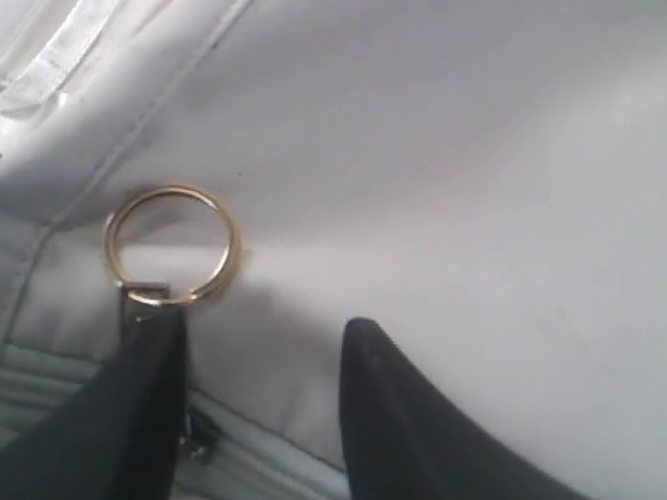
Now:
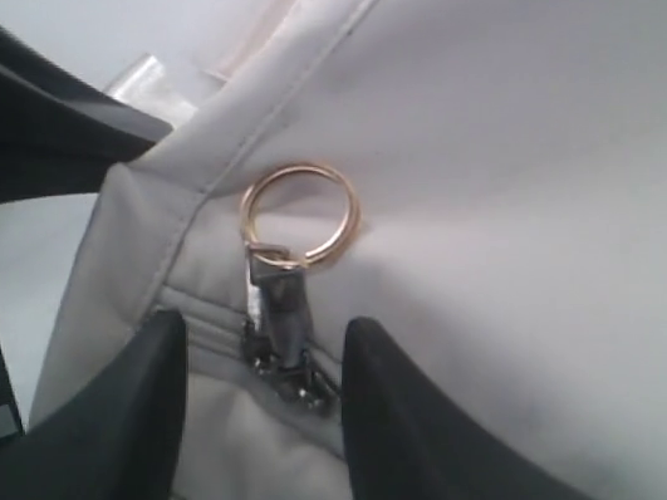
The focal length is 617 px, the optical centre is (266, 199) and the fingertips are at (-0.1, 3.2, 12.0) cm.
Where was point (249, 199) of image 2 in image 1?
[110, 230]
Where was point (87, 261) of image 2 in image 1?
out of view
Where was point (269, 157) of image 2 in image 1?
[130, 180]
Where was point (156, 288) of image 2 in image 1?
out of view
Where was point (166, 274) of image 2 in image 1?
[8, 329]
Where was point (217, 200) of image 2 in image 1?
[66, 233]
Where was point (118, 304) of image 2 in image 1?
out of view
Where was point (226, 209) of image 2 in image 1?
[81, 243]
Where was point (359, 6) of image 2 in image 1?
[224, 18]
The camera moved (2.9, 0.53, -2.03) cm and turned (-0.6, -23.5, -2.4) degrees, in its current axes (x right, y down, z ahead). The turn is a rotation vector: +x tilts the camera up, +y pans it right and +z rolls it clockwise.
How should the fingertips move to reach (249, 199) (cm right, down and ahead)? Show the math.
Match in image 1: (110, 230)
Lens distortion: small
With the camera's turn undone = (110, 230) rotated by (0.6, 23.5, 2.4) degrees = (366, 222)
Disparity in x = 366 - 249 = 117 px
Pixels from centre = 366 - 266 = 100 px
Depth = (focal length · move right - pixels from centre · move ahead) / disparity = (617 · 2.9 - 100 · (-2.03)) / 117 = (1789.3 - (-203)) / 117 = 1992.3 / 117 = 17.0 cm
Right of the camera = (x - centre x) · depth / focal length = (249 - 266) · 17.0 / 617 = -0.5 cm
Down from the camera = (y - centre y) · depth / focal length = (199 - 199) · 17.0 / 617 = 0.0 cm
Offset = (right, down, depth) - fingertips = (-0.5, 0.0, 17.0) - (-0.1, 3.2, 12.0) = (-0.4, -3.2, 5.0) cm
Between the fingers? no
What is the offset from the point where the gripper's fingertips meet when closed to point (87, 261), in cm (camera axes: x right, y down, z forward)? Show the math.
Match in image 1: out of view, so can't triangulate
Depth by eye ≈ 16.2 cm
Right of the camera = (x - centre x) · depth / focal length = (87 - 266) · 16.2 / 617 = -4.7 cm
Down from the camera = (y - centre y) · depth / focal length = (261 - 199) · 16.2 / 617 = 1.6 cm
Offset = (right, down, depth) - fingertips = (-4.7, 1.6, 16.2) - (-0.1, 3.2, 12.0) = (-4.6, -1.6, 4.2) cm
Between the fingers? no
